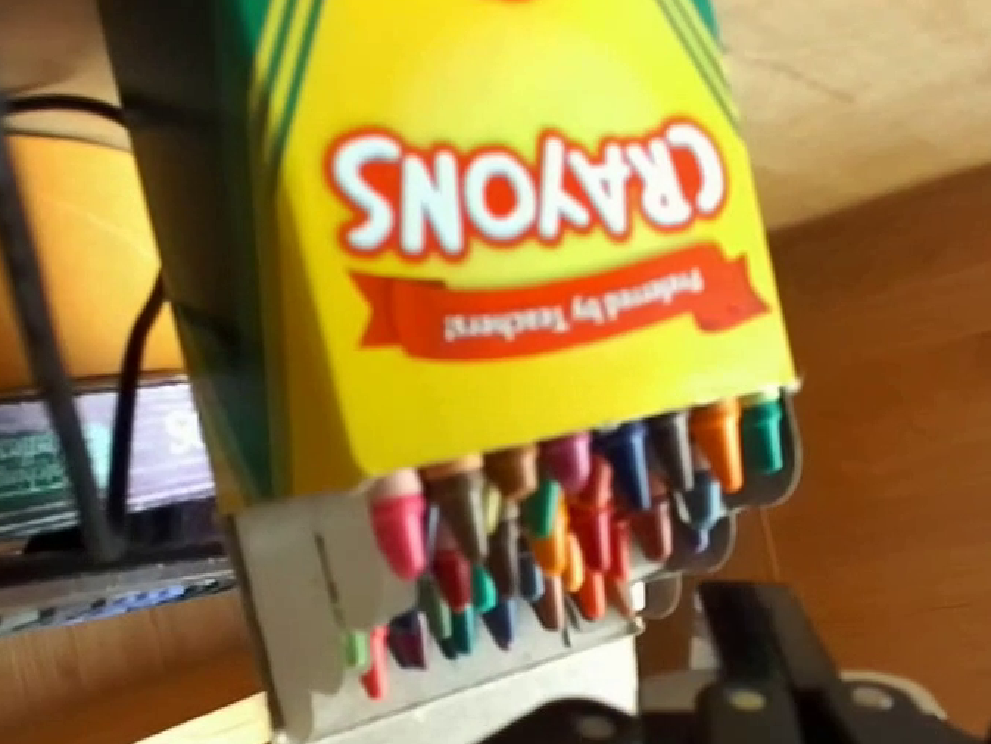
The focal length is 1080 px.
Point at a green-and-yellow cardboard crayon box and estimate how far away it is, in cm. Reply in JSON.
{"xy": [452, 192], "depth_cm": 13.2}
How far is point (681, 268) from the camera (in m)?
0.15
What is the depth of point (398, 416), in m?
0.13
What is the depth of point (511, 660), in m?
0.20
